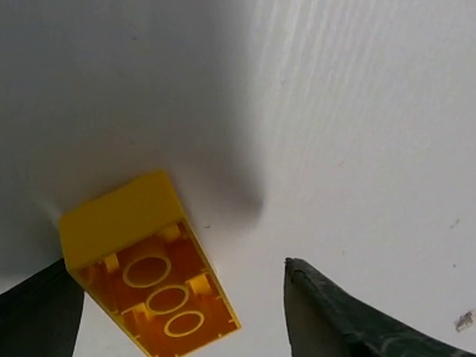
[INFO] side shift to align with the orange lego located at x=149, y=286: 0.8 centimeters to the left
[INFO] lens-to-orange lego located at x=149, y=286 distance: 13.1 centimeters
